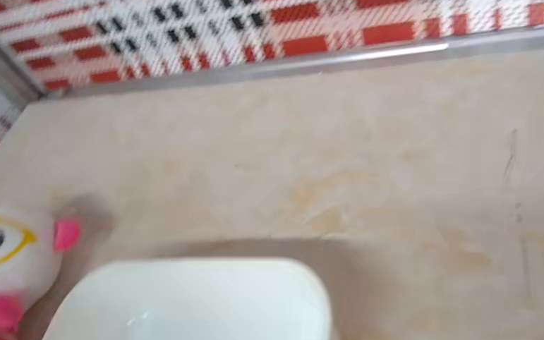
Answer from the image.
What's the range from the camera to pixel 113,237? No need to be exact.
54 centimeters
Has pixel 543,185 got more than 90 centimeters of space between it and the camera? Return a boolean.
False
Check whether the distance from the camera to pixel 136,158 exceeds 100 centimeters. Return a boolean.
False
How far apart are pixel 300,317 and pixel 543,185 in real space, point to point? No need to be exact.
22 centimeters
Would you say pixel 300,317 is behind pixel 209,154, depth-wise, from the camera's view? Return a boolean.
False
Estimate the distance from the camera to pixel 316,34. No need to be exact.
64 centimeters
